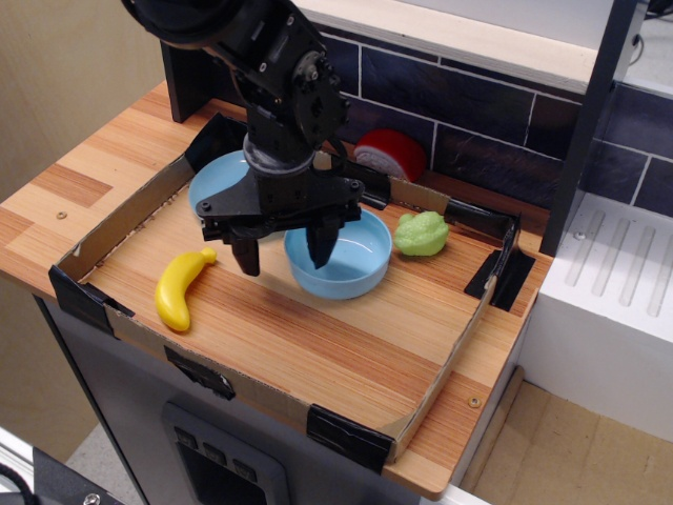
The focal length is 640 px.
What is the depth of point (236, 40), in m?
0.250
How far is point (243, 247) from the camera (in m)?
0.396
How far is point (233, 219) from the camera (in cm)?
38.9
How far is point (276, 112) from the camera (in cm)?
31.6
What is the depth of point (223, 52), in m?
0.251
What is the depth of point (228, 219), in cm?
38.9
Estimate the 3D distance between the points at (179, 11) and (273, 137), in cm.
10.9
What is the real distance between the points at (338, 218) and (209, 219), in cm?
7.9
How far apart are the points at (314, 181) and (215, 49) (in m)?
0.156
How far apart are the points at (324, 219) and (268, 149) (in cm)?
7.4
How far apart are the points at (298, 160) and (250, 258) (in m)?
0.089
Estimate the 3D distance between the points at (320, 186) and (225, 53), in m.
0.150
